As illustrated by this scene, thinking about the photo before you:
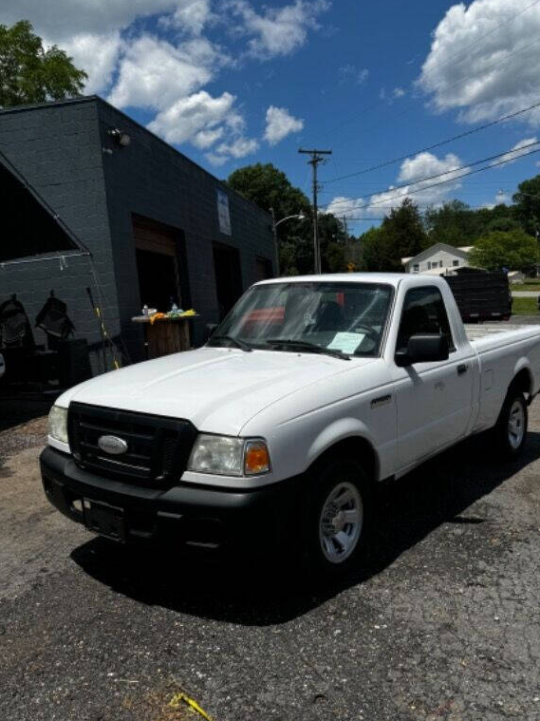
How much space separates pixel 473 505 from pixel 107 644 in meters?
2.82

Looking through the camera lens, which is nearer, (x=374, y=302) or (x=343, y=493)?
(x=343, y=493)

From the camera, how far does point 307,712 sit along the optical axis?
243cm

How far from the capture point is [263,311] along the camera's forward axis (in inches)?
183

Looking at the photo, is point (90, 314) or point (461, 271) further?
point (461, 271)

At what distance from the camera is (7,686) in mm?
2712

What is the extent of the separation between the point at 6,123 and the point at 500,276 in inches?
676

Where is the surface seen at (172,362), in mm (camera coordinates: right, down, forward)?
(-663, 12, 4165)

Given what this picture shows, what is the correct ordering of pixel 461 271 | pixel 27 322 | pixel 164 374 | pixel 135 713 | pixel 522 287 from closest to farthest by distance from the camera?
pixel 135 713 < pixel 164 374 < pixel 27 322 < pixel 461 271 < pixel 522 287

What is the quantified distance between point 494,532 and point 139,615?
2.36 meters

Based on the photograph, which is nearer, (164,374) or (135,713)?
(135,713)

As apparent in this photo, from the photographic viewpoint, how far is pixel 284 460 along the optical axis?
2957mm

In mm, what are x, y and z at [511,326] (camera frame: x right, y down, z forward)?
(2533, -360, 6271)

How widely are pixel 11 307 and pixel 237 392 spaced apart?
834 centimetres

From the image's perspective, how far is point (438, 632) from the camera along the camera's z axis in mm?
2914

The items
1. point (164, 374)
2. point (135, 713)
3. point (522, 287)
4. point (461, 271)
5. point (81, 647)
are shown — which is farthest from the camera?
point (522, 287)

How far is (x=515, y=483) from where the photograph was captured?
16.5 ft

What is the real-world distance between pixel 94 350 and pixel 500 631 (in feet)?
29.0

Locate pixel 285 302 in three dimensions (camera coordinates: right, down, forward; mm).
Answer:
(116, -436, 4558)

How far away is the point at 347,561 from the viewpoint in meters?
3.45

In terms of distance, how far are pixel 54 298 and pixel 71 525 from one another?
6.65 m

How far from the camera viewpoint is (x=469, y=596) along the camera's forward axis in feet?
10.6

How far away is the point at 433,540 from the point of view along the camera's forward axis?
3.95 meters
